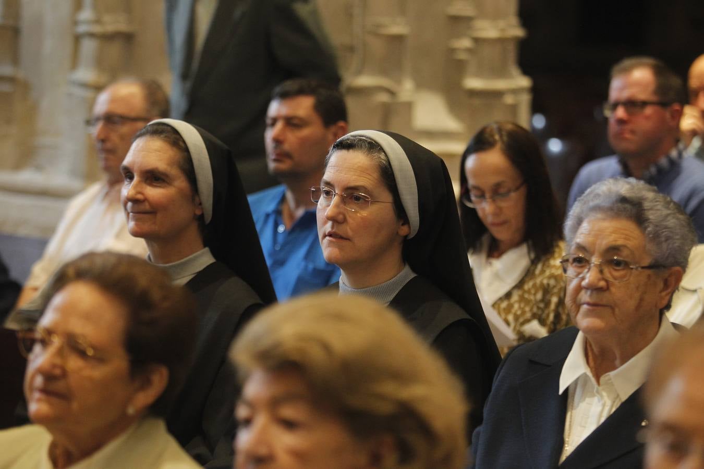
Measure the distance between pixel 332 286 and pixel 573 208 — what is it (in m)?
1.11

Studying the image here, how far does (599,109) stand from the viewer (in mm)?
16875

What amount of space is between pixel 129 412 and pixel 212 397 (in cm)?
159

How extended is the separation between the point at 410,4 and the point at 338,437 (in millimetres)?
8985

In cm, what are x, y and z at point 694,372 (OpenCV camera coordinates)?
(52, 21, 321)

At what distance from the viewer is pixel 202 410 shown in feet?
19.6

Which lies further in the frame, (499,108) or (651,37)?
(651,37)

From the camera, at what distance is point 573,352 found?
561 cm

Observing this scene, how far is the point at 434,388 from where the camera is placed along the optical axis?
3.47 metres

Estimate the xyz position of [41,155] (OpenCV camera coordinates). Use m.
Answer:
(-1.94, -0.50, 13.25)

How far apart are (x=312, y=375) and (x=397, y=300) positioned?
115 inches

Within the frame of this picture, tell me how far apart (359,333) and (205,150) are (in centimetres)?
364

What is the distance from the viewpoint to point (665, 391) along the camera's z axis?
10.7 feet

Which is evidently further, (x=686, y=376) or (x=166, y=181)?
(x=166, y=181)

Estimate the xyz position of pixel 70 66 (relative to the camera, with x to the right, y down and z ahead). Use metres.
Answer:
(-1.74, -1.03, 13.06)

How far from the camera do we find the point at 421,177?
6.33m

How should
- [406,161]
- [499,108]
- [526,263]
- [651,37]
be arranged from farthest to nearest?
[651,37]
[499,108]
[526,263]
[406,161]

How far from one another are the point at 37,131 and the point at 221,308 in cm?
727

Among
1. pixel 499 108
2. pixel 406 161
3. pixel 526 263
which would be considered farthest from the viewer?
pixel 499 108

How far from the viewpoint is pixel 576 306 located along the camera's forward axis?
562 cm

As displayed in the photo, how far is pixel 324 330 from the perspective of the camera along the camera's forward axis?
11.0ft

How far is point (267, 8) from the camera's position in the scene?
11.0m
